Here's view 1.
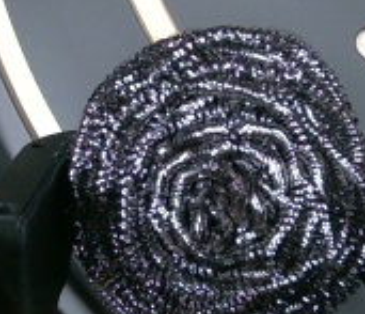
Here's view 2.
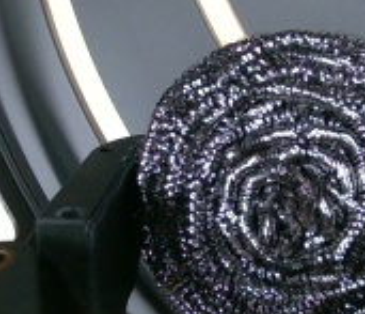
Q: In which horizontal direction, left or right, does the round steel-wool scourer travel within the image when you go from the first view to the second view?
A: right
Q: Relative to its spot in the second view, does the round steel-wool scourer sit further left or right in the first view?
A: left
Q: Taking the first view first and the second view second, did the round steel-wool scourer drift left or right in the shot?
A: right
